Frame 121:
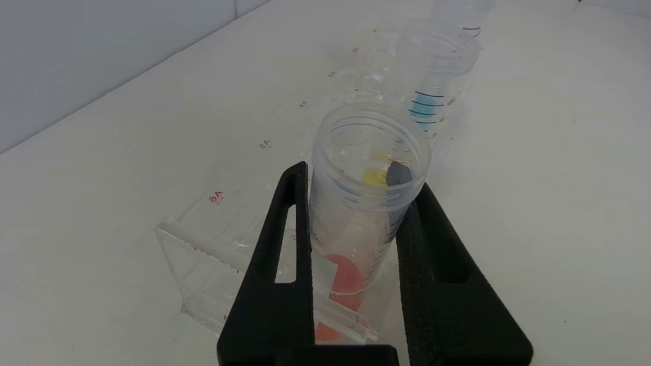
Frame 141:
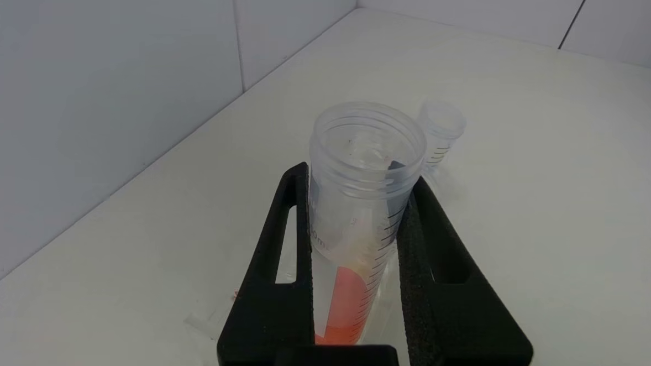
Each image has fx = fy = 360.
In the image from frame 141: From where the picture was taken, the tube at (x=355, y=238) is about 10.9 cm away.
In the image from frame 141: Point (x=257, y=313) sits 7.2 cm from the camera.
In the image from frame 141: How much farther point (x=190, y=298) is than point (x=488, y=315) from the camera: 19.6 cm.
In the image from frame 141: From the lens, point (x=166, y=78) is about 35.4 cm away.
